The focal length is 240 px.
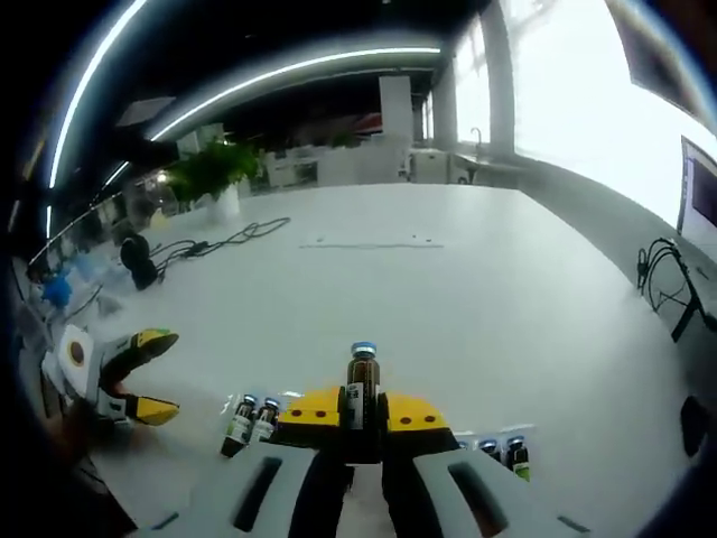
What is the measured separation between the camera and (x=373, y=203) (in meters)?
0.720

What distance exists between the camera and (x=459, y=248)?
0.434 m

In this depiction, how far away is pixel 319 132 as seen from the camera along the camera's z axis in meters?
3.857

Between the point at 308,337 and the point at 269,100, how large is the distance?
5044 millimetres

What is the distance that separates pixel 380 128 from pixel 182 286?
15.003 feet

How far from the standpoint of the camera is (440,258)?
406 mm

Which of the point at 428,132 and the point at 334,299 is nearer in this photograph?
the point at 334,299

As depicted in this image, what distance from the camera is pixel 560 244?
0.431 metres

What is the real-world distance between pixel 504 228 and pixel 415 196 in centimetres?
34.7

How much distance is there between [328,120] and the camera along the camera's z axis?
3.773 meters

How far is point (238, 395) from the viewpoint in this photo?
200 millimetres

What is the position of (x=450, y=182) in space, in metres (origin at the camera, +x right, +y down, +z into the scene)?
(0.876, -1.024, 2.348)

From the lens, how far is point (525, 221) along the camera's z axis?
558 millimetres

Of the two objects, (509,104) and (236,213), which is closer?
(236,213)

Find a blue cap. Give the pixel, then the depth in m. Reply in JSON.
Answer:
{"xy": [363, 349], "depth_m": 0.134}

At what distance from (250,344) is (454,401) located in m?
0.242

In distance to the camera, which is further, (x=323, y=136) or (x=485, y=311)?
(x=323, y=136)

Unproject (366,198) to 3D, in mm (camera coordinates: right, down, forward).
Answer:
(-13, -260, 773)
